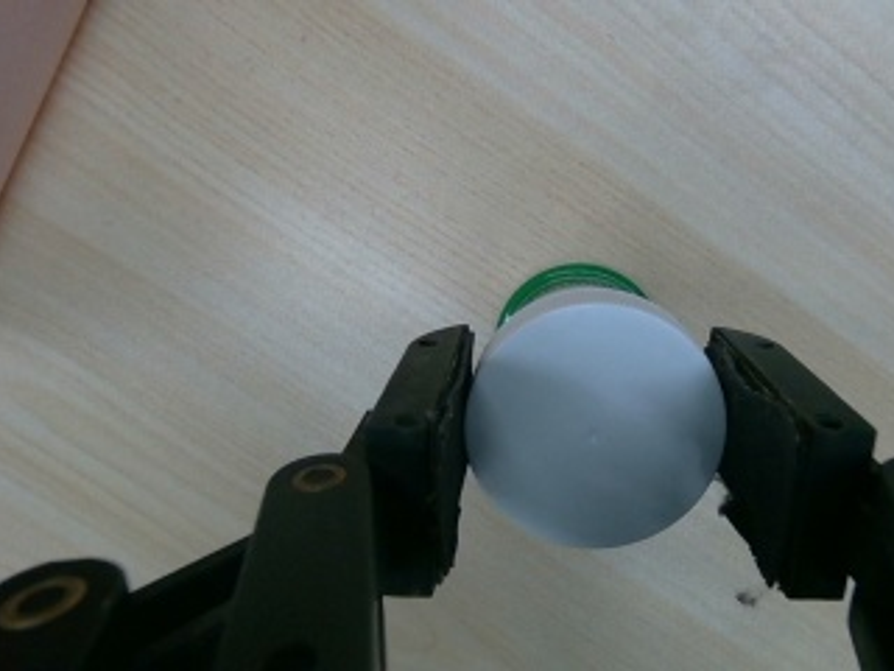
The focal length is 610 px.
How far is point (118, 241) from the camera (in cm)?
14.2
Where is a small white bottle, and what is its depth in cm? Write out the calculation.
Position in the image: (593, 426)
Endpoints: (498, 504), (678, 324)
Size in pixels = √((678 − 498)² + (504 − 324)²) = 255 px
Actual size ≈ 3.5 cm
Depth = focal length × actual size ÷ size in pixels = 610 × 3.5 ÷ 255 = 8.4 cm
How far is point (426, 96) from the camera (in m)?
0.13
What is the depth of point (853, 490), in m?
0.07
